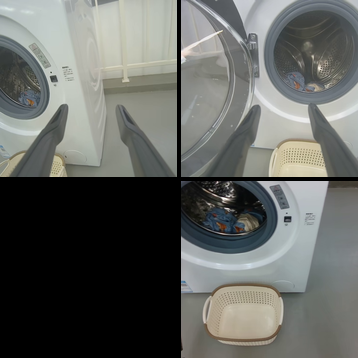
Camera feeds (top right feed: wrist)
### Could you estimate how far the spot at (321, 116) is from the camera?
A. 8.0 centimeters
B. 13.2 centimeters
A. 8.0 centimeters

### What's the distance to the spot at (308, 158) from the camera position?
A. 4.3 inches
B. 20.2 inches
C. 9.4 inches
B. 20.2 inches

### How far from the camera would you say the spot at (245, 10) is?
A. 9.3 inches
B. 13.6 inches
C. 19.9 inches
B. 13.6 inches

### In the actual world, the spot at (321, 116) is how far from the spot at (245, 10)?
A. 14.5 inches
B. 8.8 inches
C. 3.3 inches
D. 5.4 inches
A. 14.5 inches

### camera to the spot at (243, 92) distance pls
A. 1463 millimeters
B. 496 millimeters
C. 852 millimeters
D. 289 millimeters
D. 289 millimeters

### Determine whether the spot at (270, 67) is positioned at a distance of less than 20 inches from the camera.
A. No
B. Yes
B. Yes

